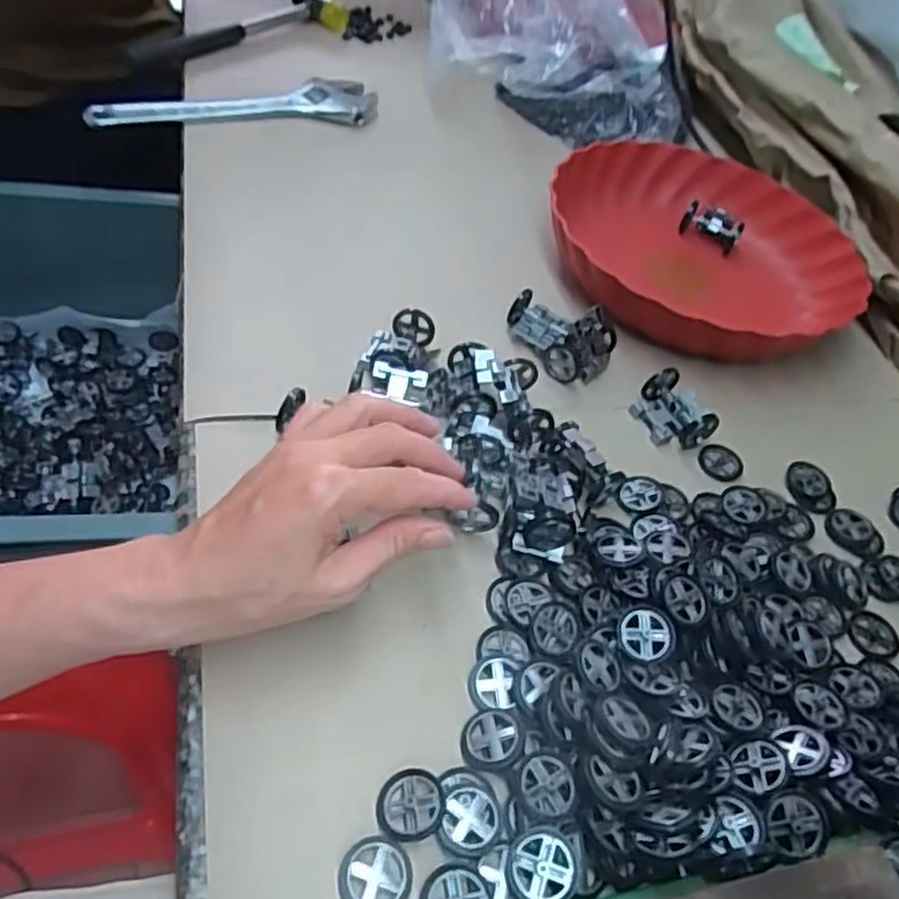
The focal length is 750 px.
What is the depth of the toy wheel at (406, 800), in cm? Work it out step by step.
Edge pixels: (409, 768), (409, 842)
Actual span ≈ 3.0 cm
Span in pixels = 842 - 768 = 74 px
Distance = focal length * actual span / span in pixels = 750 * 3.0 / 74 = 30.4 cm
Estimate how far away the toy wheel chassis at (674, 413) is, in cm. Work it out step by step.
Edge pixels: (645, 382), (700, 446)
Actual span ≈ 5.4 cm
Span in pixels = sqrt((700 - 645)^2 + (446 - 382)^2) = 84 px
Distance = focal length * actual span / span in pixels = 750 * 5.4 / 84 = 48.2 cm
